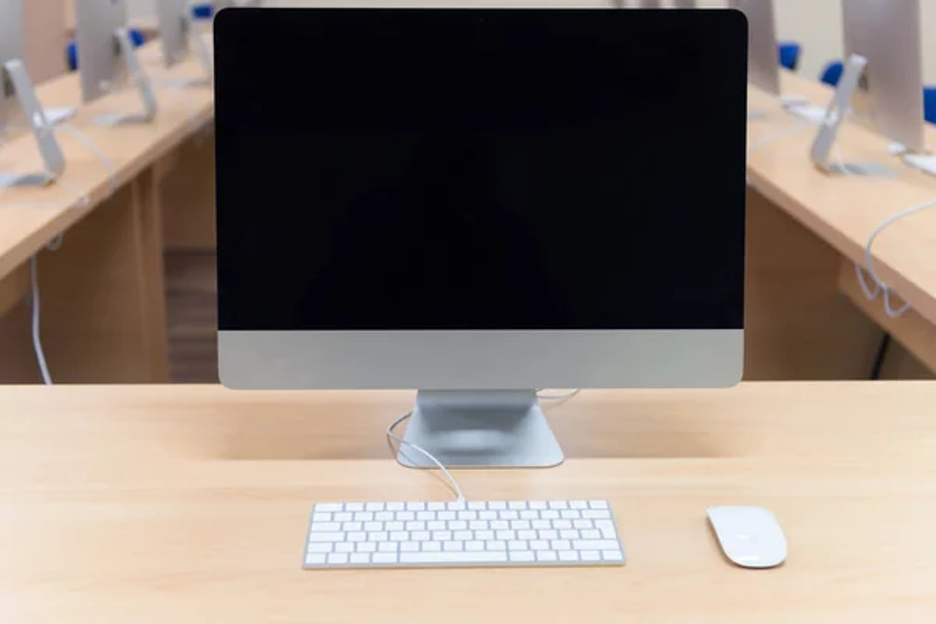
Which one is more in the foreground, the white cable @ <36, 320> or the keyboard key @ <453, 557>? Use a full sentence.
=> Of the white cable @ <36, 320> and the keyboard key @ <453, 557>, the one in front from the camera's view is the keyboard key.
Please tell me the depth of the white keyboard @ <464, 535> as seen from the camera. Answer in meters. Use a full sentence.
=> The camera is separated from the white keyboard @ <464, 535> by 1.498 m.
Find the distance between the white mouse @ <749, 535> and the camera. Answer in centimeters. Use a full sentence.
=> Relative to the camera, the white mouse @ <749, 535> sits at a depth of 149.5 cm.
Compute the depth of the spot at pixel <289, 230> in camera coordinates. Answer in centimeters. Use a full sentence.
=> From the lens, the spot at pixel <289, 230> is about 161.7 cm away.
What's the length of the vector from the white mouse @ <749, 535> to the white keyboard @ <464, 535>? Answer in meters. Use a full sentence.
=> The estimated distance from the white keyboard @ <464, 535> to the white mouse @ <749, 535> is 0.254 m.
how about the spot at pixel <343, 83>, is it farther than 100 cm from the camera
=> yes
